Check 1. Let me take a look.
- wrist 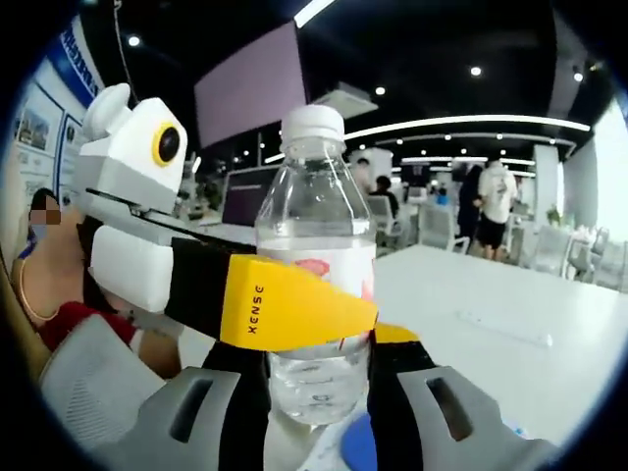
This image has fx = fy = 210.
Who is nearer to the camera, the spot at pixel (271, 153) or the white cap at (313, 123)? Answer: white cap at (313, 123)
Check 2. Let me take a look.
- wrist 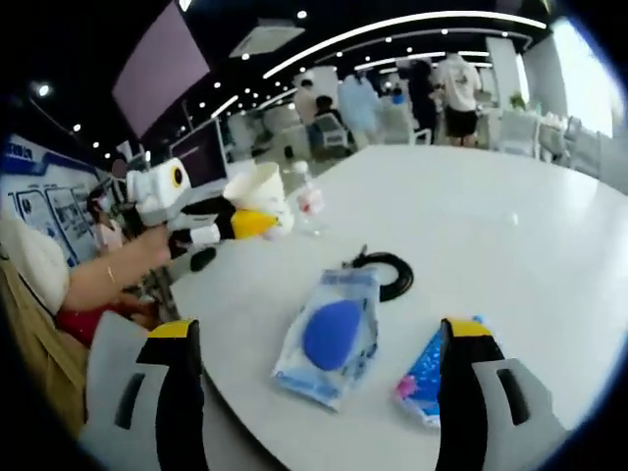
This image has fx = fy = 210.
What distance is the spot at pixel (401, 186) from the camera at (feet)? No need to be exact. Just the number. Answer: 2
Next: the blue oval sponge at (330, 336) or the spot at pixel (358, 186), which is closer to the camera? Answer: blue oval sponge at (330, 336)
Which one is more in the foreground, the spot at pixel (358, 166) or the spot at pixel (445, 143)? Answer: spot at pixel (358, 166)
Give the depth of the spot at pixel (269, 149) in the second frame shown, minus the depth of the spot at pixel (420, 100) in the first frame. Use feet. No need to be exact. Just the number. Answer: 7
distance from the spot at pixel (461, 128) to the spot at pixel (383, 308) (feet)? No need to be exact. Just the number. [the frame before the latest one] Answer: 17
